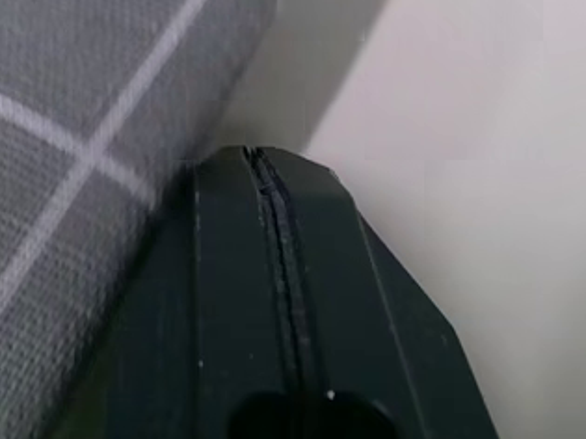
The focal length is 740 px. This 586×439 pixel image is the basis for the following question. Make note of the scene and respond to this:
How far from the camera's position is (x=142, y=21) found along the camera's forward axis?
0.273ft

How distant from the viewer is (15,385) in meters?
0.068

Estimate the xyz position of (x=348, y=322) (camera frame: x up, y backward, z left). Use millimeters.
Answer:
(-9, -65, -4)

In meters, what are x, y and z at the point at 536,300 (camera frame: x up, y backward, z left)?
(-0.011, -0.107, -0.032)

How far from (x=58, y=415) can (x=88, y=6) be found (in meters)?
0.046

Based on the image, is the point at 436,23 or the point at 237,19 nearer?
the point at 237,19

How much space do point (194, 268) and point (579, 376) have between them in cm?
5.9

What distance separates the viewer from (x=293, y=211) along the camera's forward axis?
75 mm

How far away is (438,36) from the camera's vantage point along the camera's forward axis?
126 mm

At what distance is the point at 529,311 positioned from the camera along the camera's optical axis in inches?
4.17

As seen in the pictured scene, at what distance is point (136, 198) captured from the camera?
7.6 centimetres

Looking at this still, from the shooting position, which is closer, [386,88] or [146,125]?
[146,125]

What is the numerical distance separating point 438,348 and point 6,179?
0.044 m

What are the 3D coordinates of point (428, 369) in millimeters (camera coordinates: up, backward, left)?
(-12, -65, -11)

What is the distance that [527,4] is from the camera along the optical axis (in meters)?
0.134

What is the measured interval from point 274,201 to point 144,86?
0.064 ft

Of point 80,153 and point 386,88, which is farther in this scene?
point 386,88

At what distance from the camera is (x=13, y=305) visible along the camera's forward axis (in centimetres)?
7.0

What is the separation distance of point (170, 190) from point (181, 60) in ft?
0.052

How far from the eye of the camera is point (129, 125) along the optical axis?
0.257 feet
